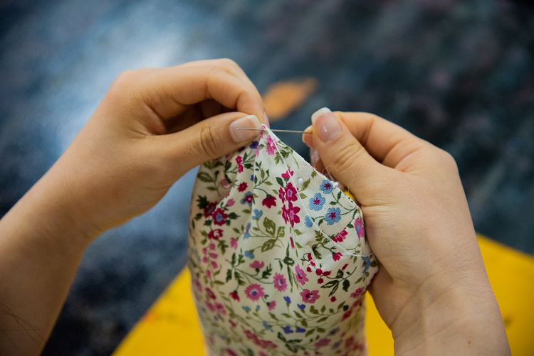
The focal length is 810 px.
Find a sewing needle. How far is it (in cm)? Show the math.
Position in the image: (274, 130)
Endpoints: (236, 128), (310, 132)
Size in the image = √((310 - 236)² + (132 - 128)²) = 74 px
Actual size ≈ 4.7 cm
Depth = focal length · actual size / size in the image = 810 · 4.7 / 74 = 51.4 cm
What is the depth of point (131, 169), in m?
0.529
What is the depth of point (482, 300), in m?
0.477
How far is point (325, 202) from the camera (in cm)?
49.2
